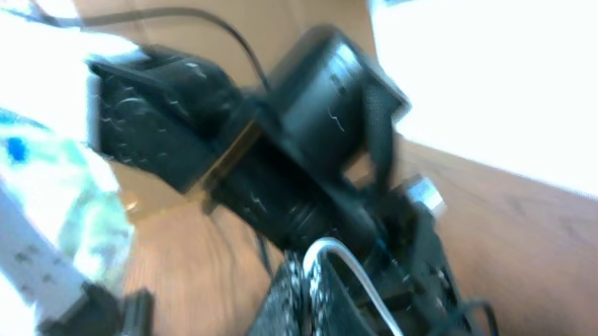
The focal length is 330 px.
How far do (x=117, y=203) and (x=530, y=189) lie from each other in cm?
93.9

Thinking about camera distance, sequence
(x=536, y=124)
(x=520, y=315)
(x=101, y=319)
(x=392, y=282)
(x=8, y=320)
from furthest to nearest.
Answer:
(x=536, y=124), (x=520, y=315), (x=101, y=319), (x=8, y=320), (x=392, y=282)

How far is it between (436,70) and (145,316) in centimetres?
78.8

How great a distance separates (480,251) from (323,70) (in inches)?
17.81

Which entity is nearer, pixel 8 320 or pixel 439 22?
pixel 8 320

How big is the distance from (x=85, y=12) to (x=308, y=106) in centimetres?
80.0

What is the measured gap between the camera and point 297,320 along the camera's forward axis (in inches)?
2.61

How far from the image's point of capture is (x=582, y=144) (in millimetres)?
535

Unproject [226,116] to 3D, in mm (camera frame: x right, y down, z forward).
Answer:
(-43, -30, 193)

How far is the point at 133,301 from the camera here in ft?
1.765

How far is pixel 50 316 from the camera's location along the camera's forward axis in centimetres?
30.1

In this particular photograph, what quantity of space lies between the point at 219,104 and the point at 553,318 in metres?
0.429

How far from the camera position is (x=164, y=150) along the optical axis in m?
0.165

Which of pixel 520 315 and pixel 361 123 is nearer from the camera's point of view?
pixel 361 123

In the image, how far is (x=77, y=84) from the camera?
0.527ft

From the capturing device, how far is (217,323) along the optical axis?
1.571ft

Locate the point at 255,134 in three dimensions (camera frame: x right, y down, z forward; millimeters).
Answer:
(-23, -18, 171)

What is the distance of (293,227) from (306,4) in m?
0.836

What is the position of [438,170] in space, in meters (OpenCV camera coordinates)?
(0.317, 0.006, 0.747)

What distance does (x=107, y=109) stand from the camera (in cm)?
16.2

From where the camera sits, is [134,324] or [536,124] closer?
[134,324]

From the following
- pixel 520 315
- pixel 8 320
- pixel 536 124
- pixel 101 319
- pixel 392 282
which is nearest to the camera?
pixel 392 282

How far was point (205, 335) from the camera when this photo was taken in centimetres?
46.4
